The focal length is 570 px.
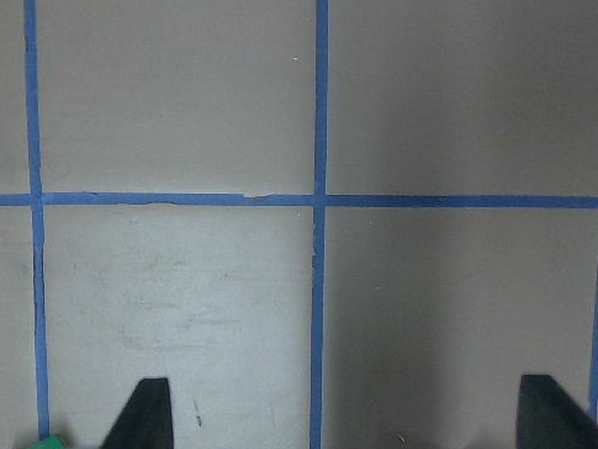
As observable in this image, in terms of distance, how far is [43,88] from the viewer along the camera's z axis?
486mm

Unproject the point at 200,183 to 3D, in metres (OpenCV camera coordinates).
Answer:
(-0.084, -0.035, 0.485)

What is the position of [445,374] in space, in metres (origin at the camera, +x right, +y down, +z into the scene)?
(0.126, 0.128, 0.484)

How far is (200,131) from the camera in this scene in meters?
0.485

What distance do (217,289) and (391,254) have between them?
0.151 meters

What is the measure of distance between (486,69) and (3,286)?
450mm

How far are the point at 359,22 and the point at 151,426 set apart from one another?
427mm

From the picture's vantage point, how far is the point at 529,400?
5.21 inches

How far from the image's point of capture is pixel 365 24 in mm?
481

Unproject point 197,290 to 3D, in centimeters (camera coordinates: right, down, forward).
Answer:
(-8.7, 5.7, 48.7)

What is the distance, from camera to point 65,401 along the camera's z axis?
0.489 m

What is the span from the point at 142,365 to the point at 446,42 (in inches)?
14.80

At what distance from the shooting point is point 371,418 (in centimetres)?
48.4

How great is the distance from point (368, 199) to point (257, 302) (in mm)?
129

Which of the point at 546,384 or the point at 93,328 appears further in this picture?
the point at 93,328

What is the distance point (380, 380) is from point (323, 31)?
0.298m

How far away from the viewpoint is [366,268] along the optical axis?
484 millimetres

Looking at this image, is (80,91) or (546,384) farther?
(80,91)

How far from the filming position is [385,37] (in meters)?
0.481

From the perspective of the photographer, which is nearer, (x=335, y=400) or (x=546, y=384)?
(x=546, y=384)

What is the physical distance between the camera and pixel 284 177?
0.484m
